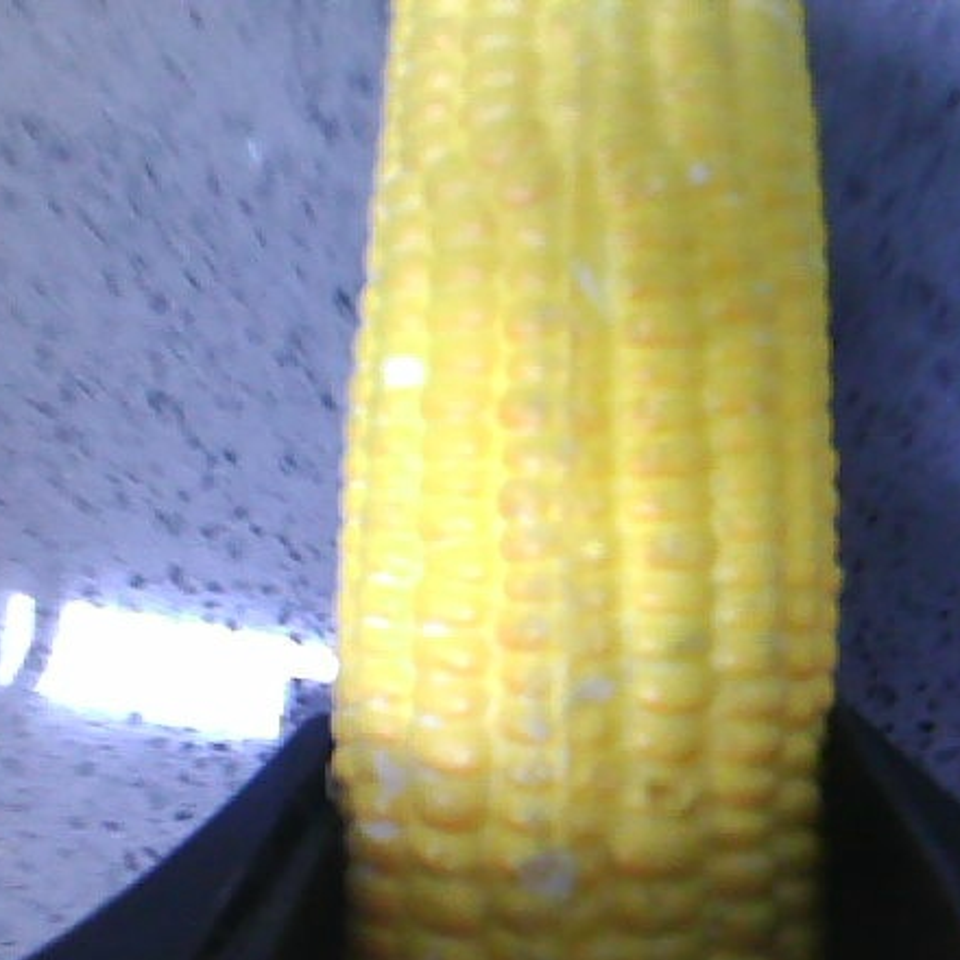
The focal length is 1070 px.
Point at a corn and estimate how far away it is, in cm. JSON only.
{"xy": [590, 577], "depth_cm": 8.6}
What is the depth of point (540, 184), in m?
0.092
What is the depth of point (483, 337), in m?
0.090
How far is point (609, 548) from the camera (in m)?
0.087
